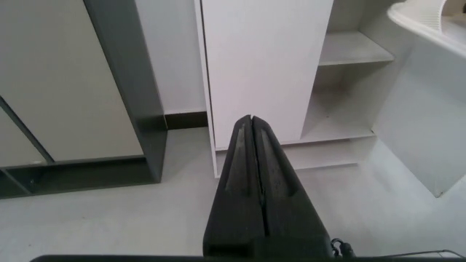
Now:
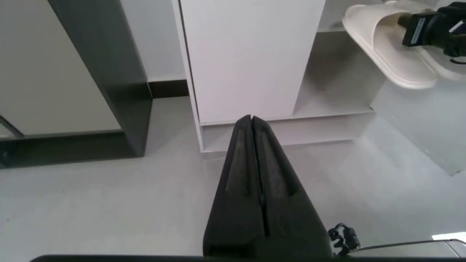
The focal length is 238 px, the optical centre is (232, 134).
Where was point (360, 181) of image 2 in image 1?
[371, 202]
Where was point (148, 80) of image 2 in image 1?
[164, 113]
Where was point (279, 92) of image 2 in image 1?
[287, 117]
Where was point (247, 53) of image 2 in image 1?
[259, 82]
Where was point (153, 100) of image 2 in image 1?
[169, 131]
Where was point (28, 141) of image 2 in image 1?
[55, 168]
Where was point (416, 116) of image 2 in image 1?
[416, 135]
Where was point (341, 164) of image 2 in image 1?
[350, 186]
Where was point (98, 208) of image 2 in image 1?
[117, 232]
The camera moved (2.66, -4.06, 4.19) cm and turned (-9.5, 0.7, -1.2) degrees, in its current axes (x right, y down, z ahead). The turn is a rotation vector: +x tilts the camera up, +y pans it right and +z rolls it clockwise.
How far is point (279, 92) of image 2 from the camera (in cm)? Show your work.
Same point in image 1: (287, 117)
Lens distortion: small
With the camera's turn undone = (287, 117) rotated by (9.5, -0.7, 1.2) degrees = (286, 78)
Parallax in y = 78 - 92 = -14 px
Pixels from centre = 78 - 134 = -56 px
Depth = (focal length · move down - pixels from centre · move ahead) / parallax = (238 · (-4.06) - (-56) · 4.19) / (-14) = (-966.28 - (-234.64)) / (-14) = -731.64 / (-14) = 52.3 cm
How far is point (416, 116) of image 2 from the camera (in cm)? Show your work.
Same point in image 1: (416, 135)
Lens distortion: small
With the camera's turn undone = (416, 135) rotated by (9.5, -0.7, 1.2) degrees = (414, 99)
Parallax in y = 99 - 116 = -17 px
Pixels from centre = 99 - 134 = -35 px
Depth = (focal length · move down - pixels from centre · move ahead) / parallax = (238 · (-4.06) - (-35) · 4.19) / (-17) = (-966.28 - (-146.65)) / (-17) = -819.63 / (-17) = 48.2 cm
